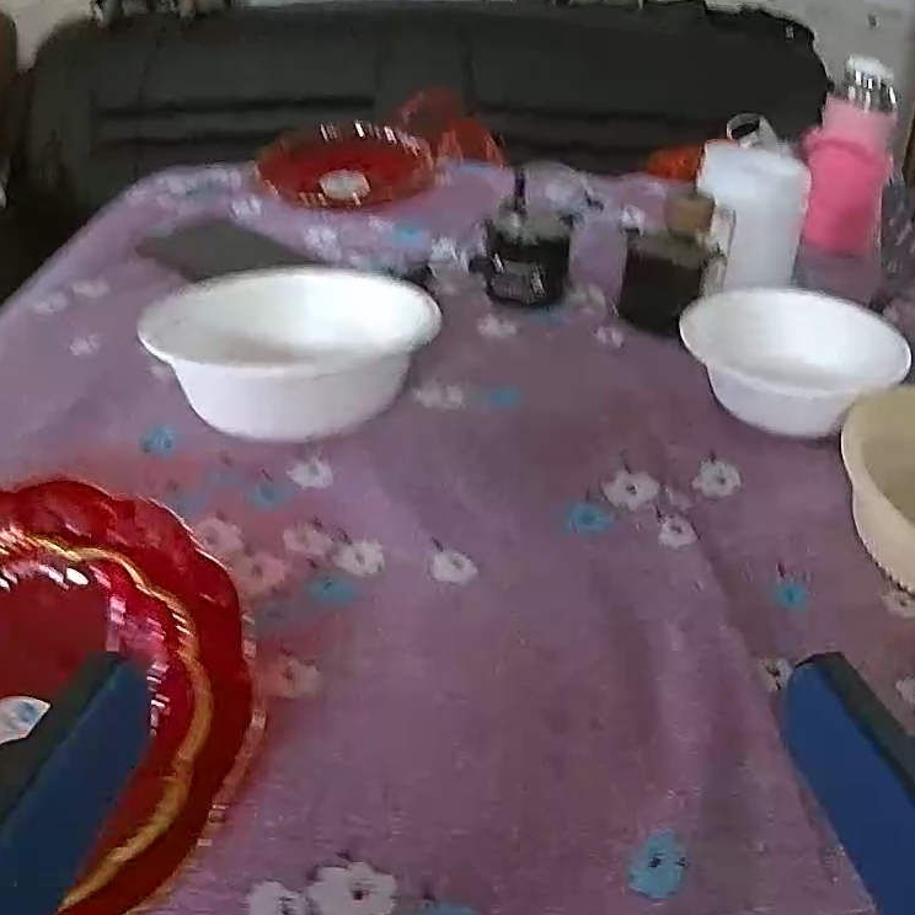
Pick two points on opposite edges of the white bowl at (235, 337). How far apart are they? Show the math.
Actual size ≈ 11.9 cm
Opposite edges: (156, 355), (412, 355)
Size in pixels = 412 - 156 = 256 px
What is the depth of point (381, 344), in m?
0.418
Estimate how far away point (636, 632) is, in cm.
29.6
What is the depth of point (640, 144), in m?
1.489
